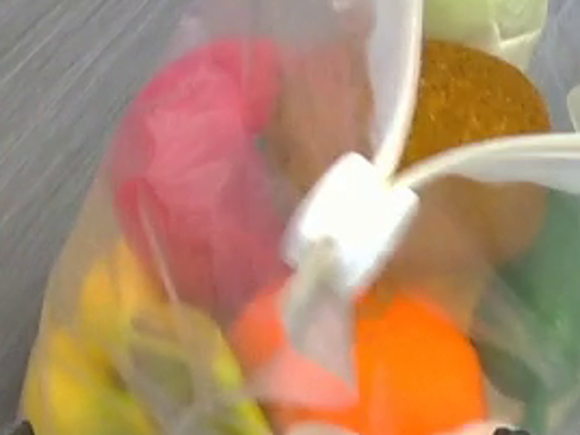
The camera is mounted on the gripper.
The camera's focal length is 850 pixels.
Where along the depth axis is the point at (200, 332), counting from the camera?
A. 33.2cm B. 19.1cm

B

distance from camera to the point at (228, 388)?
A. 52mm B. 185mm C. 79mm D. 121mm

B

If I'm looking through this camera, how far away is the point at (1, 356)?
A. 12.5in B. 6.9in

A

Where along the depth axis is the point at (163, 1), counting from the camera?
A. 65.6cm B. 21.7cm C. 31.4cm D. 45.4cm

D

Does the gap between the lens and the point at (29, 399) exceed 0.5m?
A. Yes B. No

B

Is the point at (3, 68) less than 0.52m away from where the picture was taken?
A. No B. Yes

B

